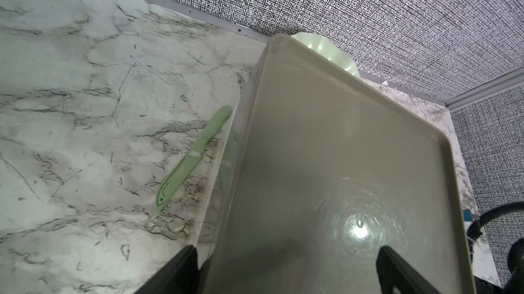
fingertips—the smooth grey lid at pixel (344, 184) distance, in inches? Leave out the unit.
2.5

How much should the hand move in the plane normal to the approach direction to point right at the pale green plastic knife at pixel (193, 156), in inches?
4.9 left and 2.2 down

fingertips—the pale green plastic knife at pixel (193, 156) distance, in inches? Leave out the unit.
8.9

